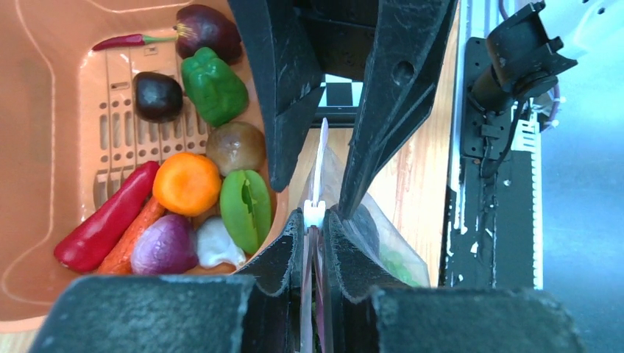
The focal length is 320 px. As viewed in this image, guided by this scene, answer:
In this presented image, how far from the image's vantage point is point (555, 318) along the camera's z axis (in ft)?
0.106

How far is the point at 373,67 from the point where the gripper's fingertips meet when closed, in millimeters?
71

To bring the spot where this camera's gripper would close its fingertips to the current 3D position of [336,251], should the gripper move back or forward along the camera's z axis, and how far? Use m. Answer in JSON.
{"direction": "back", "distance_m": 0.053}

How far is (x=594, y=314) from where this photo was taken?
1.331 feet

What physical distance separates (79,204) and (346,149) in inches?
13.59

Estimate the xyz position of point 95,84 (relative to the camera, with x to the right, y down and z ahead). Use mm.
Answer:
(-305, -130, 431)

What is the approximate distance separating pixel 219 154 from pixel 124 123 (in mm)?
155

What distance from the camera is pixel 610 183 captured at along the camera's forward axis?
1.483ft

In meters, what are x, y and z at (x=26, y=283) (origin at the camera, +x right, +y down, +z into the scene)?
(-0.265, 0.095, 0.286)

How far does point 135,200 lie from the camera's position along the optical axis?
1.182ft

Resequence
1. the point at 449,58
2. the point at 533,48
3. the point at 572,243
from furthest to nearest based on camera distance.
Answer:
the point at 449,58, the point at 572,243, the point at 533,48

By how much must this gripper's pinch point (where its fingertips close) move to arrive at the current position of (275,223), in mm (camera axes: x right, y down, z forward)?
(-33, 18, 107)

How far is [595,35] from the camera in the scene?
0.303 meters

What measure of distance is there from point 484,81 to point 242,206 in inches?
14.31

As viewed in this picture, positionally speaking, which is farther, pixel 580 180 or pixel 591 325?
pixel 580 180

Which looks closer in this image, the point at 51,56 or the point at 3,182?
the point at 3,182

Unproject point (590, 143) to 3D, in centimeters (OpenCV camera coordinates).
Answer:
(40.6, -5.5, 46.7)

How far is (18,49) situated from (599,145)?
30.07 inches

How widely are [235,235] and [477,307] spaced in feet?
1.117

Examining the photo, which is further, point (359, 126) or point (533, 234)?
point (533, 234)

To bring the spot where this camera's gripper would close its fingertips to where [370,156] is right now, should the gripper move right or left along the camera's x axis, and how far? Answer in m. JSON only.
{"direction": "right", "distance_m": 0.024}

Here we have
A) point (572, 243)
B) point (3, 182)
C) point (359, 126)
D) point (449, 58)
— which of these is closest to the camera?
point (359, 126)

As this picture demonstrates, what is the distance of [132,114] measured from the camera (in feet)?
1.396

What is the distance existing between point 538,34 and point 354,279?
1.280 ft

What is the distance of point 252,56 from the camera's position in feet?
0.456

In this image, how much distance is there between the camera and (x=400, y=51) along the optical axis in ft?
0.368

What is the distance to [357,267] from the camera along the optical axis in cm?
8.4
